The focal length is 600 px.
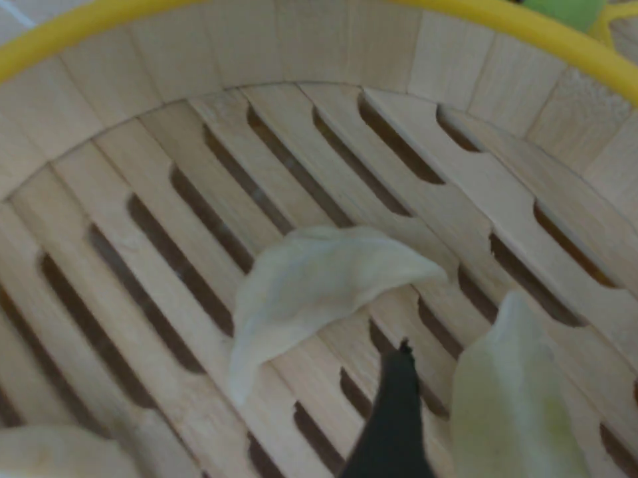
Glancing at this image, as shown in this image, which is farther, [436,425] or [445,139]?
[445,139]

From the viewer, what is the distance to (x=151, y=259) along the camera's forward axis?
0.17 metres

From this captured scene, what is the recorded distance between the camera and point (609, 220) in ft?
0.56

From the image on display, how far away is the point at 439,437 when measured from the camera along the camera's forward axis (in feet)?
0.51

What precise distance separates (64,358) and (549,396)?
0.414ft

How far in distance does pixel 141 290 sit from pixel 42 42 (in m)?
0.07

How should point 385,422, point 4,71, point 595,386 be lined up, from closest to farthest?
point 385,422, point 4,71, point 595,386

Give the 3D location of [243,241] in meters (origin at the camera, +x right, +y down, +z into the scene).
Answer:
(-0.022, 0.001, 0.172)

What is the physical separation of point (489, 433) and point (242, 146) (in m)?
0.10

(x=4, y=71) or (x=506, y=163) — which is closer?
(x=4, y=71)

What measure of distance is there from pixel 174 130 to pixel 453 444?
11.9 cm

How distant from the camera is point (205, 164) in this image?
7.08 inches

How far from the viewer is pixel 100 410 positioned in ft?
0.51

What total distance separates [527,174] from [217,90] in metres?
0.10

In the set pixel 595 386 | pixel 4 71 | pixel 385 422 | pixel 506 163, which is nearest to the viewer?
pixel 385 422

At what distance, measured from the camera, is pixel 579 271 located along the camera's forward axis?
165mm

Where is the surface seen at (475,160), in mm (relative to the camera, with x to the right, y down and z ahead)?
(45, -23, 176)

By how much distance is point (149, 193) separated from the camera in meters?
0.18

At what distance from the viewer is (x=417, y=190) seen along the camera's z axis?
0.571 ft

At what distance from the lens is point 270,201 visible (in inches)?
6.94

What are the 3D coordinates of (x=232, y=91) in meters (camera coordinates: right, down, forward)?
(-0.026, -0.045, 0.186)

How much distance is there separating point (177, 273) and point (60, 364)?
0.04 m
